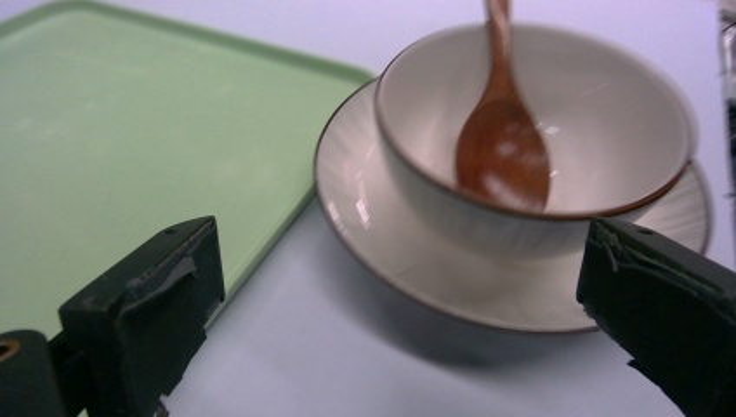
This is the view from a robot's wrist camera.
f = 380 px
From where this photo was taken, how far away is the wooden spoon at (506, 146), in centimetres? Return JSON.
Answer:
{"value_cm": 15.8}
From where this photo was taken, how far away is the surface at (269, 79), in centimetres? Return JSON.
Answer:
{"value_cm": 28.7}
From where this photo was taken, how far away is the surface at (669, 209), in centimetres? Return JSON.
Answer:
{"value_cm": 16.0}
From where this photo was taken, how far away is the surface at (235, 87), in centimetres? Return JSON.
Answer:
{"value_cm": 28.3}
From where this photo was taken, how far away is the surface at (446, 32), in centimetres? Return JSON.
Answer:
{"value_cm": 17.7}
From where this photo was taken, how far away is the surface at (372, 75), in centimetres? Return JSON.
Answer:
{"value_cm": 26.6}
